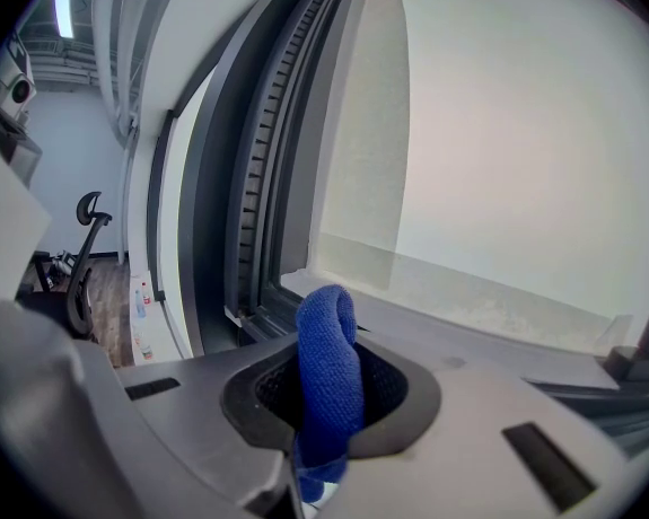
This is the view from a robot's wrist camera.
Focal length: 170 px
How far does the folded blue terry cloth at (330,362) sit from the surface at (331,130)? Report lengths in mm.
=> ~204 mm
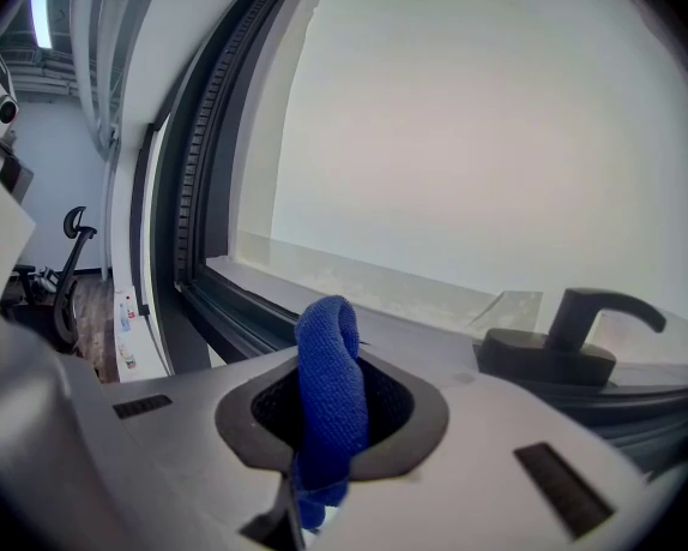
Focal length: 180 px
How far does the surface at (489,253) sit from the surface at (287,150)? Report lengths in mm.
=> ~236 mm
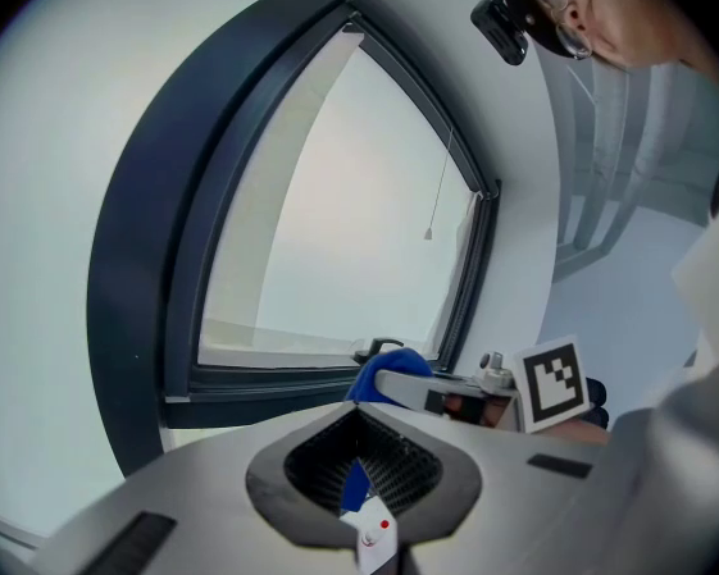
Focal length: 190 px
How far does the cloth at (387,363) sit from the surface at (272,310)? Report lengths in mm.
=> ~229 mm
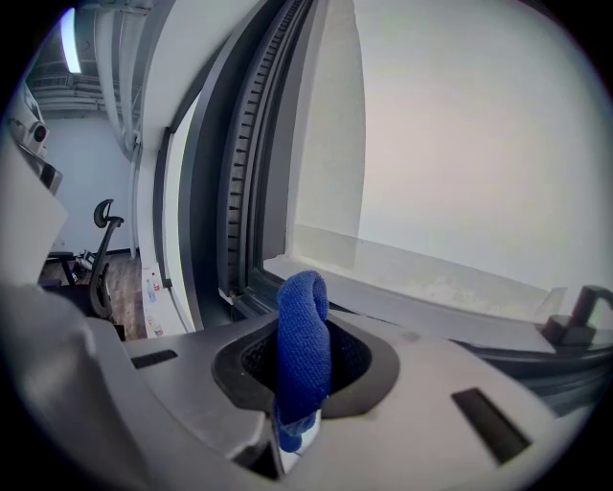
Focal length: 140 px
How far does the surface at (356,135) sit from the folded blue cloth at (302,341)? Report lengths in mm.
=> ~187 mm
